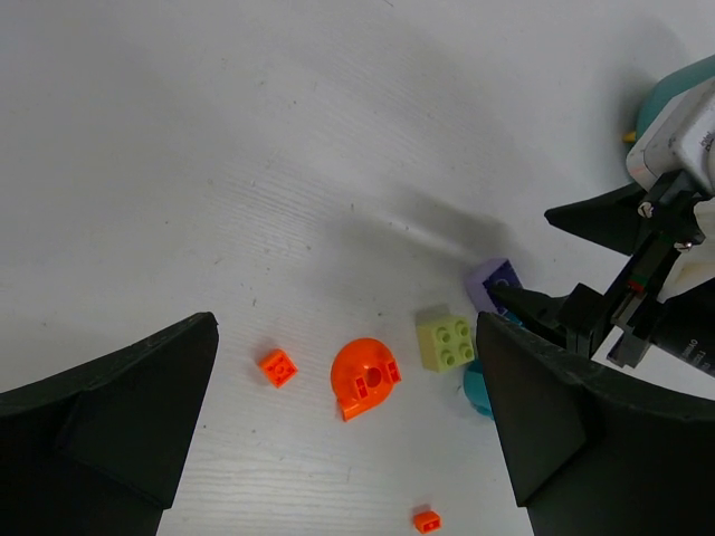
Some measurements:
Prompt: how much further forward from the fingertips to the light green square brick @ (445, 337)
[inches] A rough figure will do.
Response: about 3 inches

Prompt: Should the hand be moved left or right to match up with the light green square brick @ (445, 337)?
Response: right

